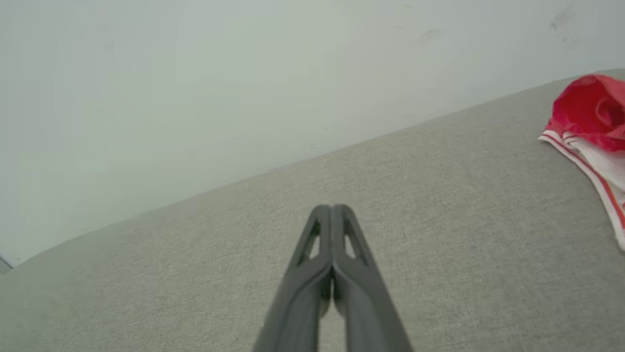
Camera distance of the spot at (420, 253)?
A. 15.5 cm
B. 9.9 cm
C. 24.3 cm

C.

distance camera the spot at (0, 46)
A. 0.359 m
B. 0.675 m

B.

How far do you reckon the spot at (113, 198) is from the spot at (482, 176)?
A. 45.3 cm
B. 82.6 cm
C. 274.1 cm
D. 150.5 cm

B.

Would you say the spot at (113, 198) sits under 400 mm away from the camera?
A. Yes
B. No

B.

